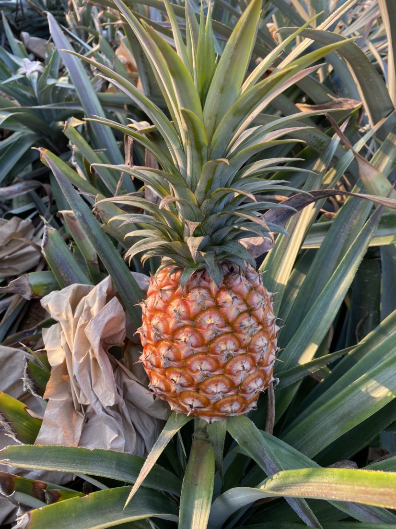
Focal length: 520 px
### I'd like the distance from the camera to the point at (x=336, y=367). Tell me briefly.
Estimated at 569 millimeters.

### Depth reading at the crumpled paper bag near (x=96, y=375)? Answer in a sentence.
I'd say 534 millimeters.

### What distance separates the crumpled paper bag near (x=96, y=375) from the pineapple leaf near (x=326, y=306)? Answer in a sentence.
I get 250 millimeters.

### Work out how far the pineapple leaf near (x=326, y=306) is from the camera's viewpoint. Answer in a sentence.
It's roughly 551 millimeters from the lens.

